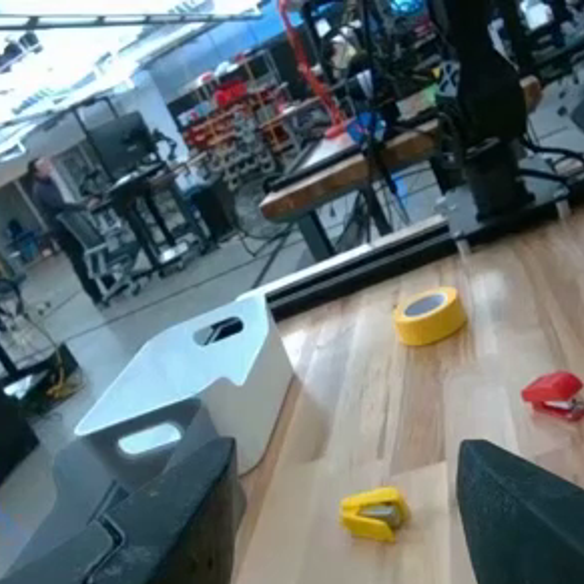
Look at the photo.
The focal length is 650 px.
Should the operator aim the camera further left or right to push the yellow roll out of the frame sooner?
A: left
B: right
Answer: A
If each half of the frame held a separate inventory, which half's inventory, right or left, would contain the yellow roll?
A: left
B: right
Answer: B
